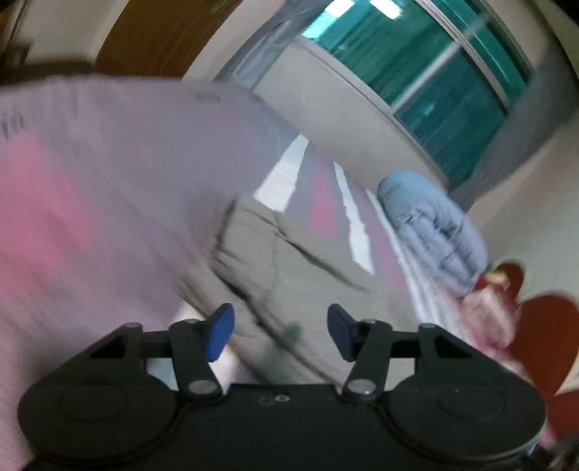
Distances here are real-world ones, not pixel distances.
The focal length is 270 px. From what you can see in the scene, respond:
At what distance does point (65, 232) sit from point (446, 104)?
6.586 ft

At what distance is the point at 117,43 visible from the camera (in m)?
1.100

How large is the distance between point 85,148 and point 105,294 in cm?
16.1

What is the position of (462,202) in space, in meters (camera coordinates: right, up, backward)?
(1.236, 0.282, -1.586)

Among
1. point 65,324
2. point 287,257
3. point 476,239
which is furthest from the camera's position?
point 476,239

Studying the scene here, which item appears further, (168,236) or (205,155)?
(205,155)

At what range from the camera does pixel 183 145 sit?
0.333 m

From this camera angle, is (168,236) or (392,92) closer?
(168,236)

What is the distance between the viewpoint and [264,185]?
41.5cm

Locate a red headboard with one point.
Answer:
(536,337)

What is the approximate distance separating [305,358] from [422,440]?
0.170 metres

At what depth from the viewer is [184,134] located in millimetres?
356

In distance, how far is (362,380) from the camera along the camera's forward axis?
62 millimetres

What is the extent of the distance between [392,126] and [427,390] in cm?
174.6

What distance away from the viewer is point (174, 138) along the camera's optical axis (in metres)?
0.329

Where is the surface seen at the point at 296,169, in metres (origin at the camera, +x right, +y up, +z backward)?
(0.020, 0.169, -0.603)

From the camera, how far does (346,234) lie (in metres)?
0.509

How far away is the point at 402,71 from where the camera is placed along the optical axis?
4.453 ft
